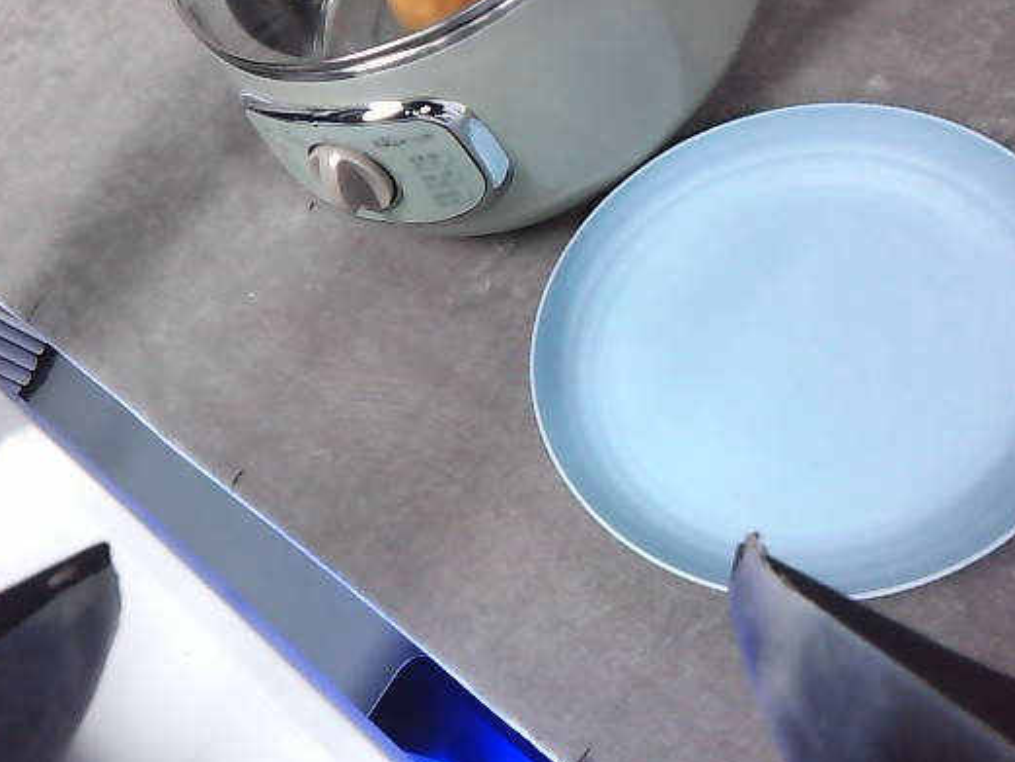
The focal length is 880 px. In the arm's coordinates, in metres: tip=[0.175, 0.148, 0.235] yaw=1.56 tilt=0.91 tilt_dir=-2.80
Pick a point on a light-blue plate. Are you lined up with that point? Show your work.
Light-blue plate: pixel (784, 349)
Spot straight below the gripper: (668, 728)
Offset right in the image: about 0.063 m
Offset up in the image: about 0.137 m
Image right, in the arm's axes = (cos(yaw), sin(yaw)) = (cos(1.56), sin(1.56)) = (0.011, 1.000)
Image up, in the arm's axes = (-sin(yaw), cos(yaw)) = (-1.000, 0.011)
Move = offset right * image right + offset up * image up = 0.063 * (0.011, 1.000) + 0.137 * (-1.000, 0.011) = (-0.136, 0.065) m
Target = tip + move = (0.175, 0.148) + (-0.136, 0.065) = (0.039, 0.213) m
Distance to move = sqrt((-0.136)^2 + 0.065^2) = 0.151 m
Lined up (within 0.02 m)? 0.151 >= 0.02, so no
